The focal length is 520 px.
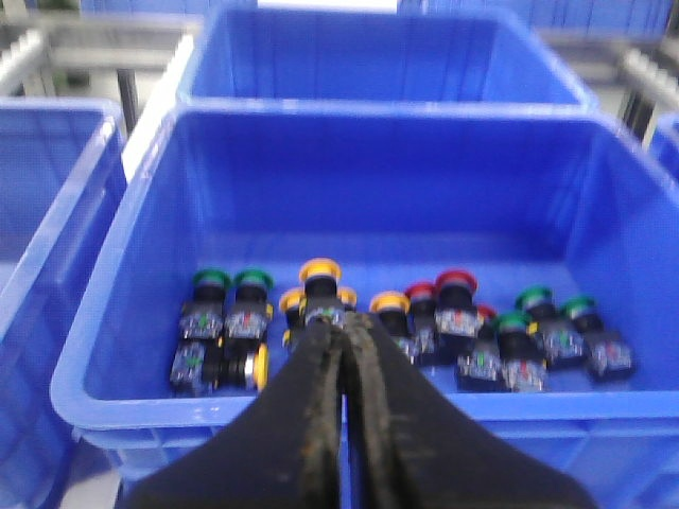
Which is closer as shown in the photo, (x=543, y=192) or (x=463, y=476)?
(x=463, y=476)

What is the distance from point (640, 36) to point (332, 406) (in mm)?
1363

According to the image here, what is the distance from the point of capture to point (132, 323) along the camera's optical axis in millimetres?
340

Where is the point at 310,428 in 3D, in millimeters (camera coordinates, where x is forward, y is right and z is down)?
(75, -4, 28)

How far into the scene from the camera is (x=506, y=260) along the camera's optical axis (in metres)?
0.578

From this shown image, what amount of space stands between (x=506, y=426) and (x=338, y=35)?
634mm

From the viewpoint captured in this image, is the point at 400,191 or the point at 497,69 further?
the point at 497,69

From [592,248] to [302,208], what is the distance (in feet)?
0.979

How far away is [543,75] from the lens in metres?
0.624

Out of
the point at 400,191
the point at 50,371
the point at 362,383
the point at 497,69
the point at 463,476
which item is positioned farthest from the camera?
the point at 497,69

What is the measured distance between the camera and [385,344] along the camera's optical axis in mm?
107

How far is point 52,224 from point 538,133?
1.418 feet

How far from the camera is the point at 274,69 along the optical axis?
79.5cm

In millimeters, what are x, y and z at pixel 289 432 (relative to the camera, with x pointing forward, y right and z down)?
(74, -7, 28)

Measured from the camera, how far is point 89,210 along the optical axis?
1.286 ft

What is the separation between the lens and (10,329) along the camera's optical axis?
29.1 cm

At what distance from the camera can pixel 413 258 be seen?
574mm

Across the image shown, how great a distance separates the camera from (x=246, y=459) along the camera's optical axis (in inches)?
2.59

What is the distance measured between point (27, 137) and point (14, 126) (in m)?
0.013

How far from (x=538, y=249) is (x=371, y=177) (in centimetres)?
21.4

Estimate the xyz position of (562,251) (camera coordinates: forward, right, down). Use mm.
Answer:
(579, 246, 23)

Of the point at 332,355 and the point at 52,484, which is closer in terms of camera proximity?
the point at 332,355

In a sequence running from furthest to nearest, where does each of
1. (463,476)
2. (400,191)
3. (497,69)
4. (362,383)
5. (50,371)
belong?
(497,69) → (400,191) → (50,371) → (362,383) → (463,476)
